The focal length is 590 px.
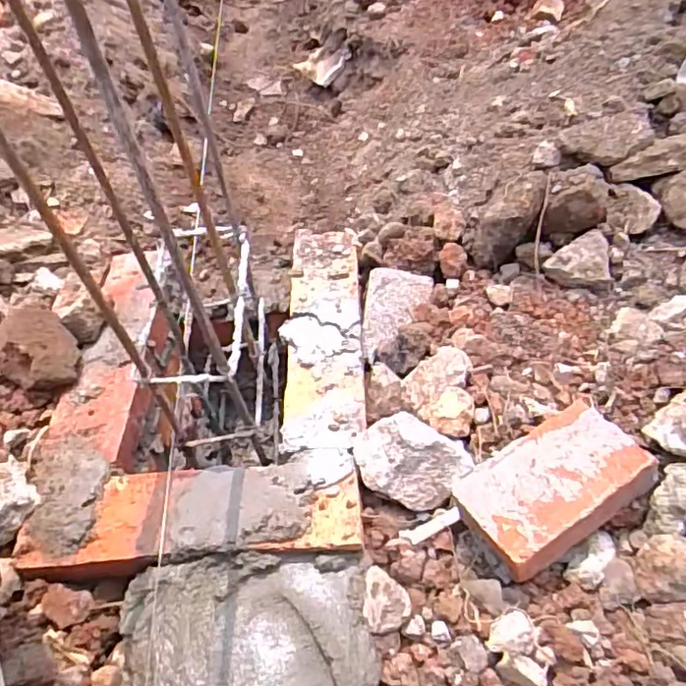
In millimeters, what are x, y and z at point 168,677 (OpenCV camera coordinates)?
(-129, 247, 434)

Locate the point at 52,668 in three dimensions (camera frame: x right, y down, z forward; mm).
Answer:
(-225, 253, 456)

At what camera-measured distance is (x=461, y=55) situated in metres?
0.938

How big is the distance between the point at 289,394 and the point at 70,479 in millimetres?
213

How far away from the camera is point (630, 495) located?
0.441 m

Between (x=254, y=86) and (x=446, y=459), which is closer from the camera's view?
(x=446, y=459)

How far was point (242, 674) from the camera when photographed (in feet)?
1.425

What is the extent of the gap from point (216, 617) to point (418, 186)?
1.907ft

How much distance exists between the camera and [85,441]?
0.566 meters

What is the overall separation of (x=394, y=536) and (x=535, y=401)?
0.172 metres

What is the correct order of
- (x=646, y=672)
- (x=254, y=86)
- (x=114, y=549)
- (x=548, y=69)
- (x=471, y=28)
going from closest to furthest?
(x=646, y=672) → (x=114, y=549) → (x=548, y=69) → (x=471, y=28) → (x=254, y=86)

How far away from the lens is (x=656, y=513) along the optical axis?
1.406ft

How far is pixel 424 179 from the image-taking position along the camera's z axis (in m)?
0.800

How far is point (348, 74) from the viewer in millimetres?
1072

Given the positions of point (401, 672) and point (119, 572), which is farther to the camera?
point (119, 572)

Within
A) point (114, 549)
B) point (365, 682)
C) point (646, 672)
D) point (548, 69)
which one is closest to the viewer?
point (646, 672)

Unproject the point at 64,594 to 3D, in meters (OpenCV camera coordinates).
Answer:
(-0.230, 0.208, 0.487)

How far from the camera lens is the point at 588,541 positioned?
1.468 feet

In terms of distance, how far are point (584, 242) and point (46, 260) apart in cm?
63.1

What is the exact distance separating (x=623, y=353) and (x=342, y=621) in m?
0.340

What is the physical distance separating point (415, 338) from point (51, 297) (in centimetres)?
42.2

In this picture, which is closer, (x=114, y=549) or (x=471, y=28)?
(x=114, y=549)

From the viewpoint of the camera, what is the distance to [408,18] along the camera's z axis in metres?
1.010
